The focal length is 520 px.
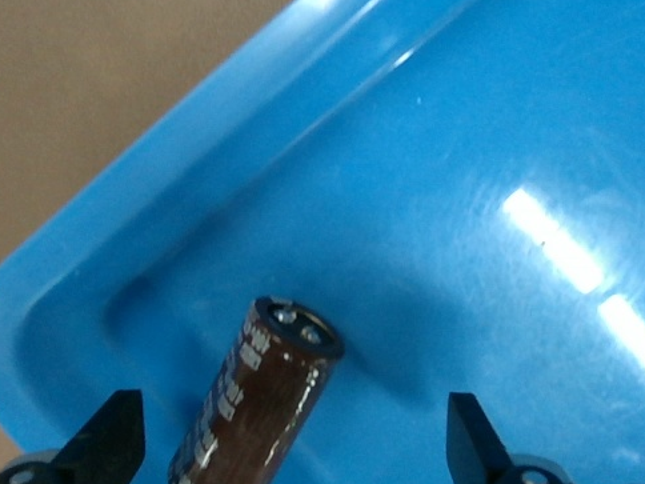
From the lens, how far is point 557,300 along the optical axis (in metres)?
0.155

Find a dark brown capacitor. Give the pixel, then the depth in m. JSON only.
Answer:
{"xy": [253, 412], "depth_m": 0.138}

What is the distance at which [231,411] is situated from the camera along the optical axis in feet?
0.458

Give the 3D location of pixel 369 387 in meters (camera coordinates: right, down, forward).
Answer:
(0.015, 0.046, 0.165)

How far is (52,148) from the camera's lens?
0.161 m

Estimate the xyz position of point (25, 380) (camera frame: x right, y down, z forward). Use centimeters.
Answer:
(-8.2, 3.8, 14.4)

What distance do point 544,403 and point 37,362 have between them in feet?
0.496

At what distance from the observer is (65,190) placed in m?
0.163

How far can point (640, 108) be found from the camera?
0.468ft

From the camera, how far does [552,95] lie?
0.471 feet

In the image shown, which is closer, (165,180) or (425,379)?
(165,180)

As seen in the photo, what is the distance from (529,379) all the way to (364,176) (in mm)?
81

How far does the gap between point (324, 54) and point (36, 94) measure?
3.82 inches

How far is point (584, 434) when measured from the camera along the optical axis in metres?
0.163

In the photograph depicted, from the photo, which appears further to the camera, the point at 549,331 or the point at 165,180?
the point at 549,331

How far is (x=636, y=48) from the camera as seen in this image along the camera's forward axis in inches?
5.49

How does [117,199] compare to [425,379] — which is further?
[425,379]

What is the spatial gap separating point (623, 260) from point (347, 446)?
0.103m
